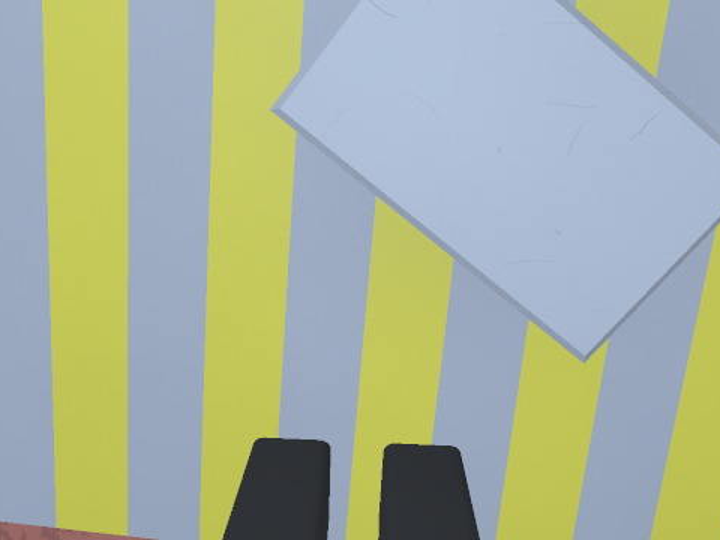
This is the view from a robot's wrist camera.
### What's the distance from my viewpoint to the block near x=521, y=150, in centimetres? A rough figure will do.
9 centimetres

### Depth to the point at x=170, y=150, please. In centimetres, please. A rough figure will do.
15 centimetres

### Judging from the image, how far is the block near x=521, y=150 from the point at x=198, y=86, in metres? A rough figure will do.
0.08 metres

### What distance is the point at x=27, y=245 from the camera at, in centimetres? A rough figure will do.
16 centimetres

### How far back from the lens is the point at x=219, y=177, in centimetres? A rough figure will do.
15 centimetres

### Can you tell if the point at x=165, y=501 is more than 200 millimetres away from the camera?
No

